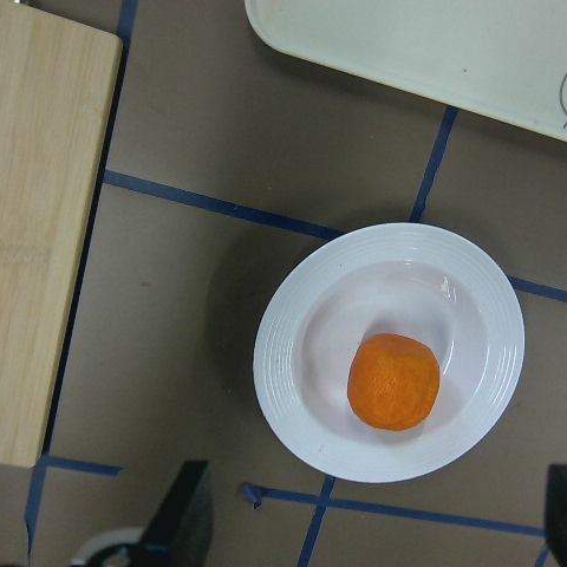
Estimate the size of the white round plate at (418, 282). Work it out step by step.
Actual size ~ 22.2 cm
Opposite edges: (254, 352), (522, 352)
Size in the image = 522 - 254 = 268 px
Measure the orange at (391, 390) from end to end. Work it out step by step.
Actual size ~ 7.2 cm
Opposite edges: (382, 427), (405, 337)
Size in the image = sqrt((405 - 382)**2 + (427 - 337)**2) = 93 px
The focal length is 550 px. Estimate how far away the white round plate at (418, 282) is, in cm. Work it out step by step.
Distance from the camera = focal length * actual size / size in the image = 550 * 22.2 / 268 = 45.6 cm
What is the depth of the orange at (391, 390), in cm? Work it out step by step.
Distance from the camera = focal length * actual size / size in the image = 550 * 7.2 / 93 = 42.6 cm
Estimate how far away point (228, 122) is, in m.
0.40
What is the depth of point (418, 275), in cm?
43.5
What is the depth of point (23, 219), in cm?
38.9
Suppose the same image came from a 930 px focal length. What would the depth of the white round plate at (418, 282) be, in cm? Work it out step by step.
Distance from the camera = focal length * actual size / size in the image = 930 * 22.2 / 268 = 77.0 cm
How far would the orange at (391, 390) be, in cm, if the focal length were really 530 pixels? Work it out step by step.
Distance from the camera = focal length * actual size / size in the image = 530 * 7.2 / 93 = 41.0 cm
